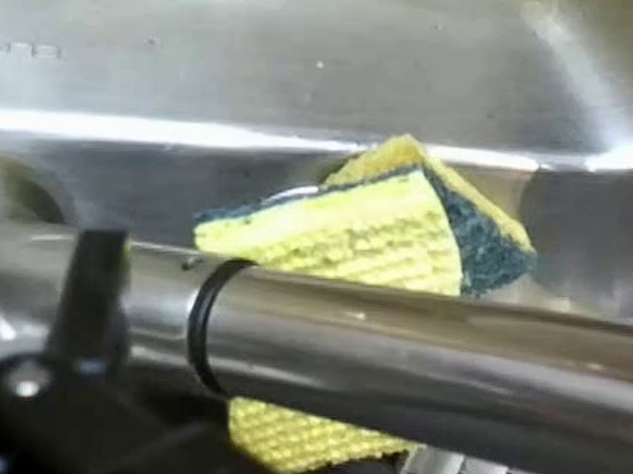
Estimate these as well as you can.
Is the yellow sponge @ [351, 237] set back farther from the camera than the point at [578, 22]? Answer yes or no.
No
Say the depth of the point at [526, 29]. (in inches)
16.2
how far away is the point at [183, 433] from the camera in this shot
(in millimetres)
99
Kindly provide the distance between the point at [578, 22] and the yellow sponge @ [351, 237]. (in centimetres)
15.6
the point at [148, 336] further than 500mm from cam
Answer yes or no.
No
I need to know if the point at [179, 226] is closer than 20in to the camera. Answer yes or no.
Yes
